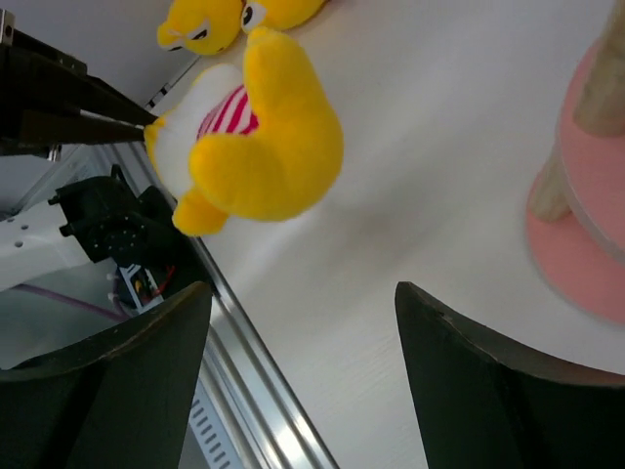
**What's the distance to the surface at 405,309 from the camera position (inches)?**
about 5 inches

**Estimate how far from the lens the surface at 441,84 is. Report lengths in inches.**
about 17 inches

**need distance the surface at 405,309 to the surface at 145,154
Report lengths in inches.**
about 22 inches

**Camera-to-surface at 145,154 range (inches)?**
about 23 inches

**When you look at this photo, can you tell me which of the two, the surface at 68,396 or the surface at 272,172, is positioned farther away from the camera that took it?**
the surface at 272,172

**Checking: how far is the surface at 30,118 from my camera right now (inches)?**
about 9 inches

